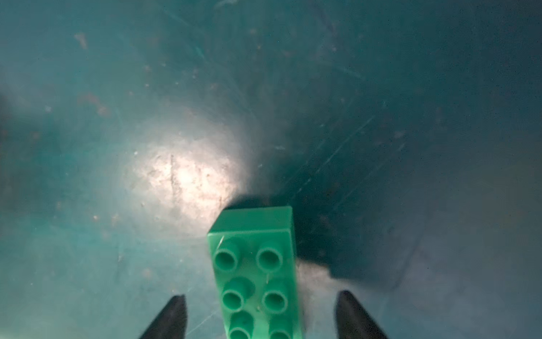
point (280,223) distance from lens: 9.0 centimetres
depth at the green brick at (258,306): 9.5 centimetres
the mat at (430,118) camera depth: 9.1 centimetres
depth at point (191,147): 10.2 centimetres
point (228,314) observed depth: 9.7 centimetres
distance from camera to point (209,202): 10.8 centimetres
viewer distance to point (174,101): 9.8 centimetres
